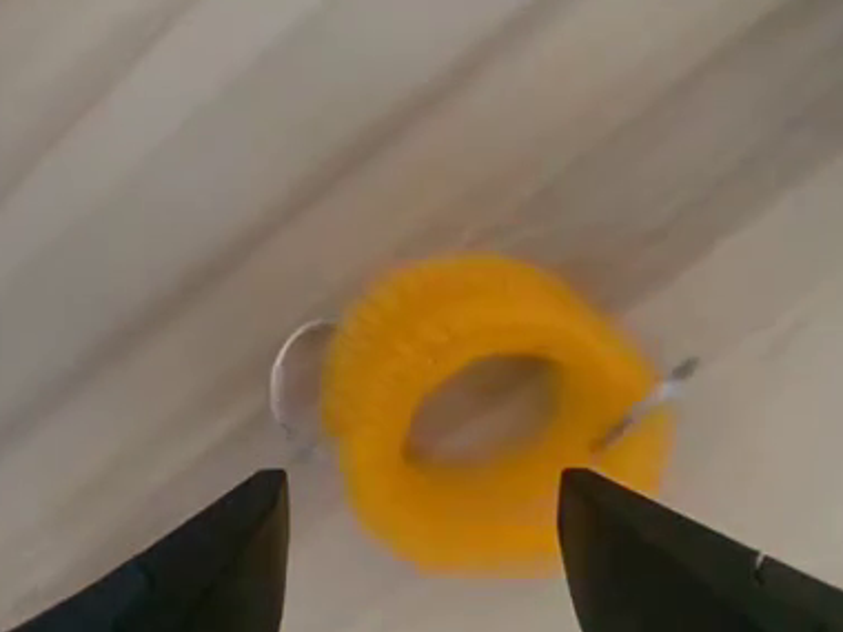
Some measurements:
I need to move sideways to line up with the small orange coiled spring keychain seen at (491,409), and the move is 13mm right.
The fingertips would come level with the small orange coiled spring keychain seen at (491,409) after a forward move of 23mm.
